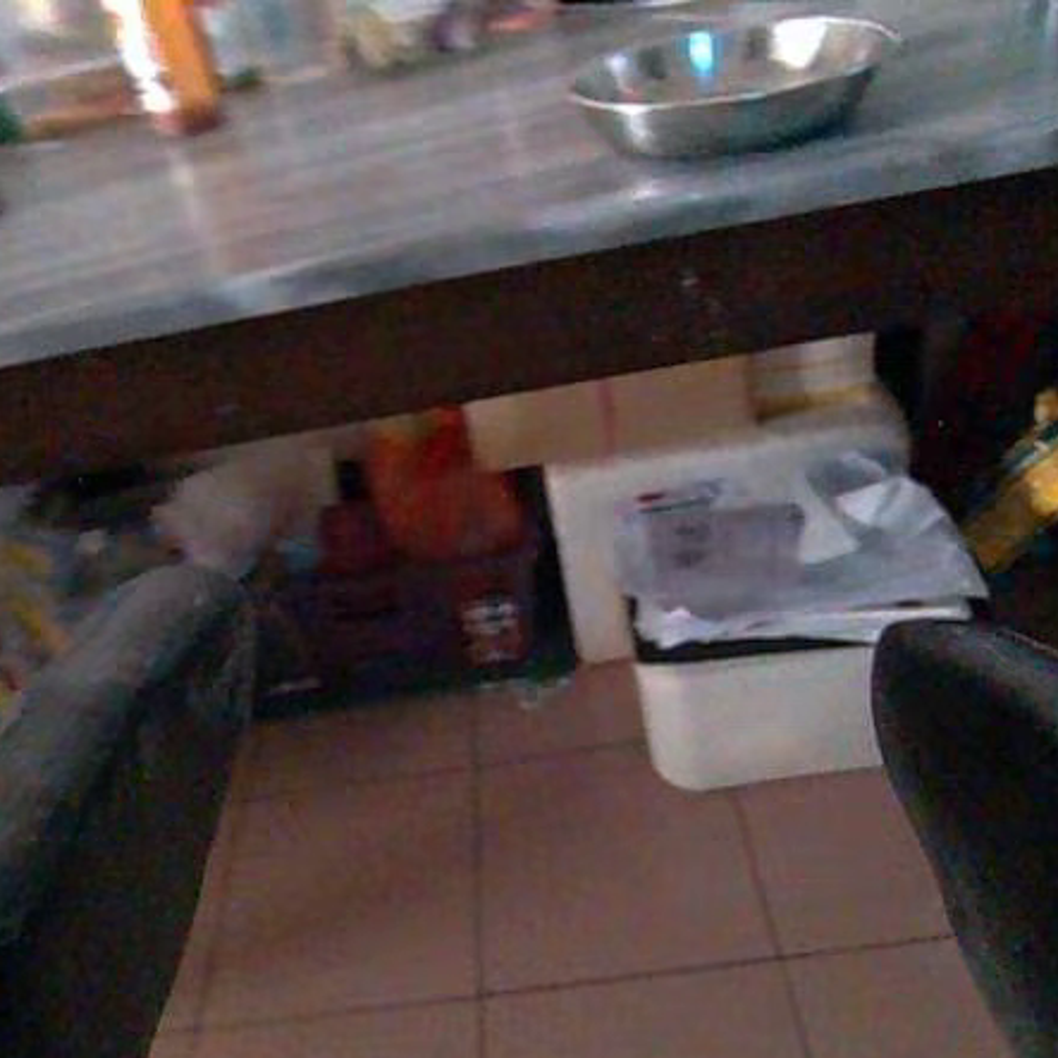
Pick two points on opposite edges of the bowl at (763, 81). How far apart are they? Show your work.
Real span ≈ 12.8 cm
Edges: (577, 104), (871, 69)
Span in pixels = sqrt((871 - 577)^2 + (104 - 69)^2) = 296 px
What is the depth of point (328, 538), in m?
1.113
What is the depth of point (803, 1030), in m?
0.834
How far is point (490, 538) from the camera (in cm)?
110.6
